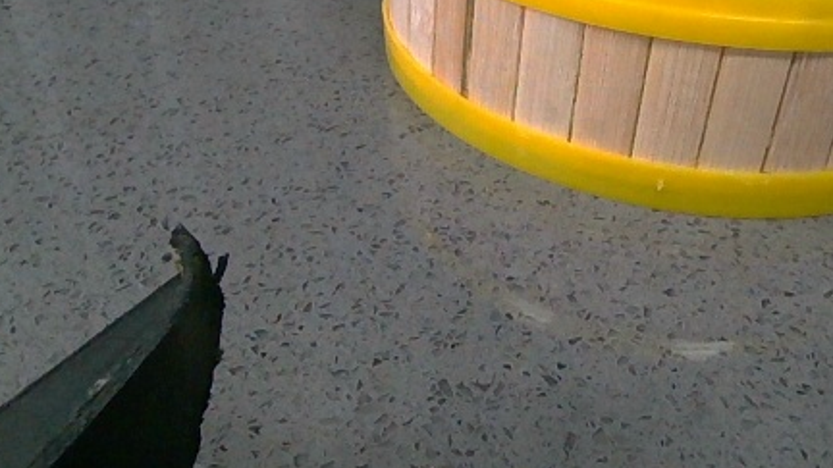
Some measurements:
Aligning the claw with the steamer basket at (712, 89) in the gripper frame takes 0.055 meters right and 0.021 meters down.
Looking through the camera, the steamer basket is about 0.199 meters away.
